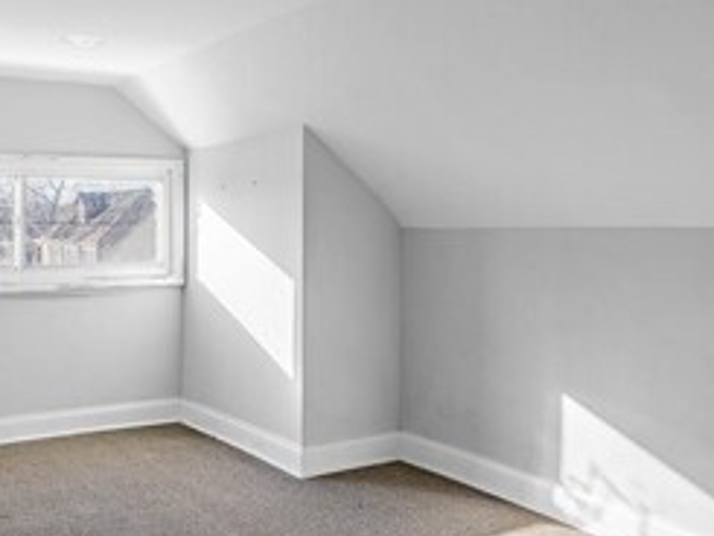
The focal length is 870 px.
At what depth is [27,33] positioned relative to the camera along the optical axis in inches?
135

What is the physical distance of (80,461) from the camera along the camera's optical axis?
13.7 feet

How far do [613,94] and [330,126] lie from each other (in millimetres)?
1418

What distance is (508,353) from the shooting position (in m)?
4.02

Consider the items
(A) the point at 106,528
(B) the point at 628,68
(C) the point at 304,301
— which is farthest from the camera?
(C) the point at 304,301

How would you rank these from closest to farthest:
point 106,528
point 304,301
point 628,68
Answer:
point 628,68, point 106,528, point 304,301

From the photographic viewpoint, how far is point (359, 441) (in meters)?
4.40

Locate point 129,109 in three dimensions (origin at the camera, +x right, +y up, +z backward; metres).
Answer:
(-1.30, 0.91, -4.80)

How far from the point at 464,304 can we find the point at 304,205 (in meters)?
0.87

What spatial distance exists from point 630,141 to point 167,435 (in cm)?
289

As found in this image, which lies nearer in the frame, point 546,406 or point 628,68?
point 628,68

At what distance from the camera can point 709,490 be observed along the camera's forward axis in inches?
131

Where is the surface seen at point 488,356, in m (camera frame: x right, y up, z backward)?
(0.56, -0.40, -4.10)

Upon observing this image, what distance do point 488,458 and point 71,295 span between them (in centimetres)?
232

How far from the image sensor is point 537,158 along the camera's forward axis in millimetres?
3410

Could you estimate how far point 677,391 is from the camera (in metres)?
3.42

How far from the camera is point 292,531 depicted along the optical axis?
3.45 metres

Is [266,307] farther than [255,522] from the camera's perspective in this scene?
Yes

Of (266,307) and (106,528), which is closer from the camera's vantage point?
(106,528)

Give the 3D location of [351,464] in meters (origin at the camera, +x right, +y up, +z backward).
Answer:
(-0.05, -0.97, -4.35)

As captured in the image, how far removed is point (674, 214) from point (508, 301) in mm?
879

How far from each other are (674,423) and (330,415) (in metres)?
1.52

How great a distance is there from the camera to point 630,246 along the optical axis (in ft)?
11.6
